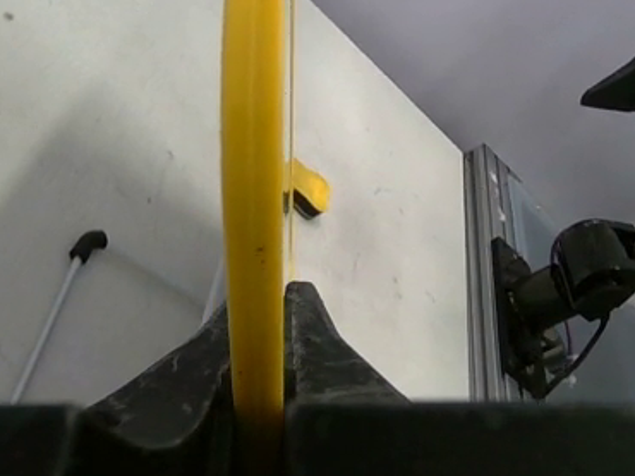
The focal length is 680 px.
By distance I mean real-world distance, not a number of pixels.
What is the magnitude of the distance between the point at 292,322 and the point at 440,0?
0.790 metres

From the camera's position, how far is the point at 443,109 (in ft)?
3.027

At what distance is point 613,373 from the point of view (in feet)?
2.994

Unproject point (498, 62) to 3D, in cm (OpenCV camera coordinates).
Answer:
(23.4, -22.7, 87.1)

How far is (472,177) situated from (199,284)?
0.561 metres

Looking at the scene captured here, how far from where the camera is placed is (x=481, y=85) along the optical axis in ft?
2.934

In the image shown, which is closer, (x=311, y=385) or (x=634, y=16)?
(x=311, y=385)

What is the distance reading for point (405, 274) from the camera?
643 millimetres

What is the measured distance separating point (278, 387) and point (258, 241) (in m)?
0.020

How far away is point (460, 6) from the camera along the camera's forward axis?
0.828 m

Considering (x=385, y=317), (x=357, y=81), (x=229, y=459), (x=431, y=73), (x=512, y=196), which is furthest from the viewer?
(x=512, y=196)

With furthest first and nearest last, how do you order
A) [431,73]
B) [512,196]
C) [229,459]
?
[512,196] → [431,73] → [229,459]

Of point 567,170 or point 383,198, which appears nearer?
point 383,198

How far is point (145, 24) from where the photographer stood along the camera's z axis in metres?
0.539

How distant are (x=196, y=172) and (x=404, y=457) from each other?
0.476 m

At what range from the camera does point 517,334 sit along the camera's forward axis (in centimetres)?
73.1

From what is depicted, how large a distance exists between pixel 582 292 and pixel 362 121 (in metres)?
0.291

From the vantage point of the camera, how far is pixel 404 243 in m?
0.670

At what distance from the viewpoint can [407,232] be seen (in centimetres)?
68.7

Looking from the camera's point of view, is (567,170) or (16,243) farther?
(567,170)

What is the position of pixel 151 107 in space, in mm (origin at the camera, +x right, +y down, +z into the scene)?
(-123, -97, 495)

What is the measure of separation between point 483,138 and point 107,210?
0.655 m

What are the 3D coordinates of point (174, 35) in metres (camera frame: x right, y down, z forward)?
(-0.121, -0.171, 0.562)
